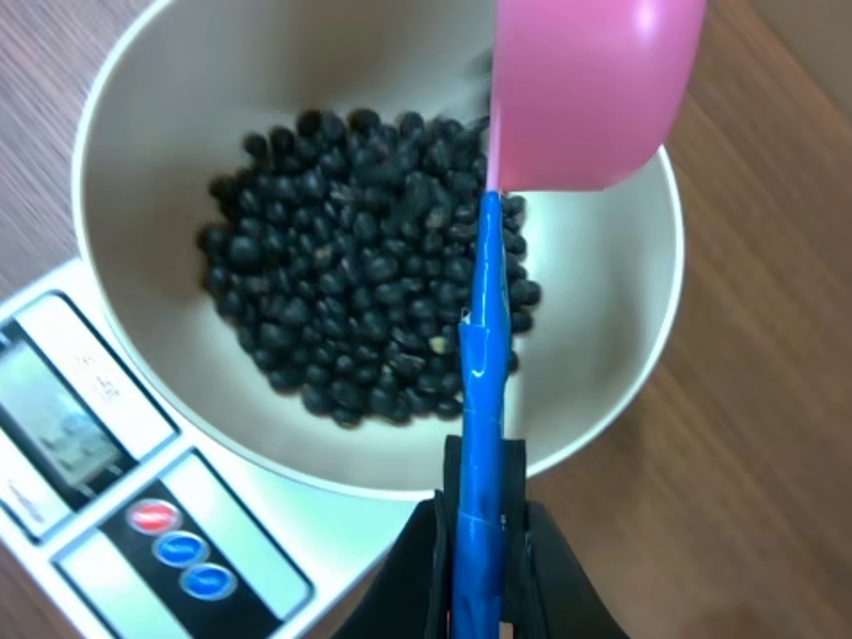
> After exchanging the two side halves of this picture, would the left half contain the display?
No.
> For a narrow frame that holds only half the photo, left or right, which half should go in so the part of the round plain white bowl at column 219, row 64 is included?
Left.
